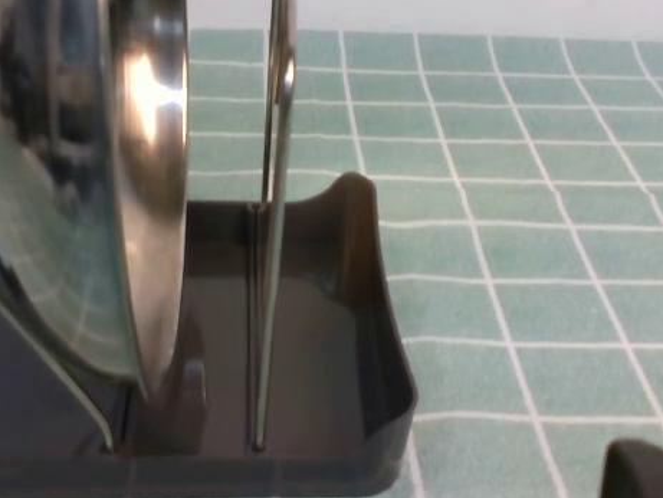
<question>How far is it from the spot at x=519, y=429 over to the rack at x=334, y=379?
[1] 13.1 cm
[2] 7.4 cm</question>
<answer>2</answer>
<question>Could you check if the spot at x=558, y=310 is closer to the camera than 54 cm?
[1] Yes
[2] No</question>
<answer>1</answer>
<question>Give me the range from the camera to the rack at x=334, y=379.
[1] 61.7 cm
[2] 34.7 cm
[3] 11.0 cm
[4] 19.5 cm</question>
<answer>2</answer>
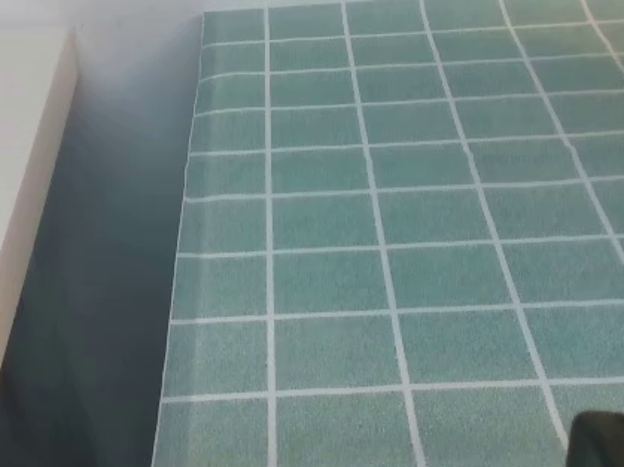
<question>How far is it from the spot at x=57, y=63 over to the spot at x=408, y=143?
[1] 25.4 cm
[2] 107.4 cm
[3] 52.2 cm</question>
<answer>1</answer>
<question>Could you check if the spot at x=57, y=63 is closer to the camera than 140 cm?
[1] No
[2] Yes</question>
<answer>2</answer>
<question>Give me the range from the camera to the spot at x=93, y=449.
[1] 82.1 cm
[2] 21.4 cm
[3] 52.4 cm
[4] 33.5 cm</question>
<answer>1</answer>
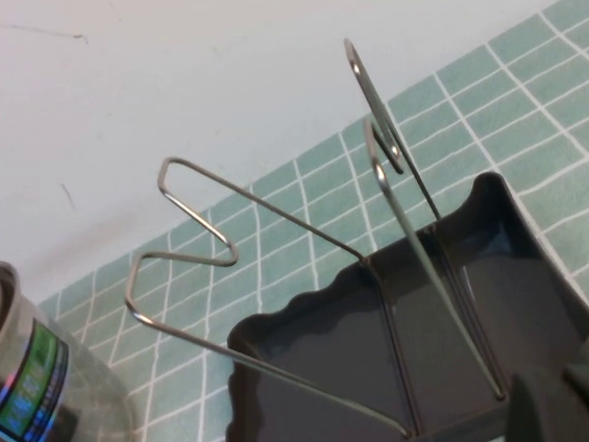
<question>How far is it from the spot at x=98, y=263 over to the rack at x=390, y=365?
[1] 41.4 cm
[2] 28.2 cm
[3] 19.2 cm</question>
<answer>1</answer>
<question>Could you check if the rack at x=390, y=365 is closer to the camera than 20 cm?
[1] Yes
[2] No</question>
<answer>2</answer>
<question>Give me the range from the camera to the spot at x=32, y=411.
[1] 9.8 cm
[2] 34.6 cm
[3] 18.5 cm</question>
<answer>2</answer>
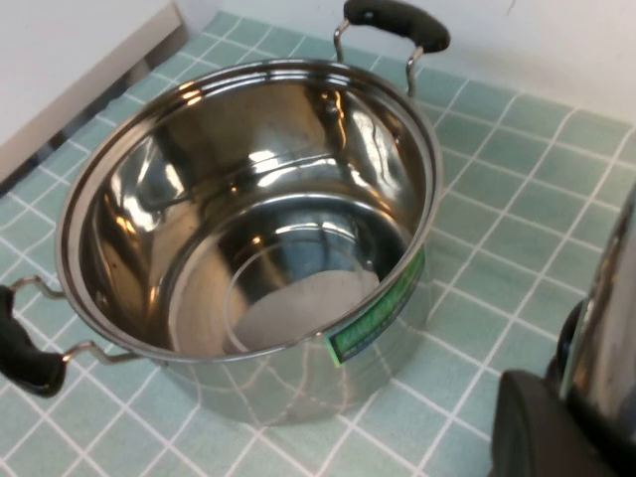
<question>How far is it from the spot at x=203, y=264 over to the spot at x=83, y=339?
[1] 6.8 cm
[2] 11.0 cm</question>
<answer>2</answer>
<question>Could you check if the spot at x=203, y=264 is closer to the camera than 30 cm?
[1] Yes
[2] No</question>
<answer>2</answer>
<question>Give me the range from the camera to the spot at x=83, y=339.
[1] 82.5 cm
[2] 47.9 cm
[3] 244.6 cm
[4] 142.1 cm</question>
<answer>2</answer>
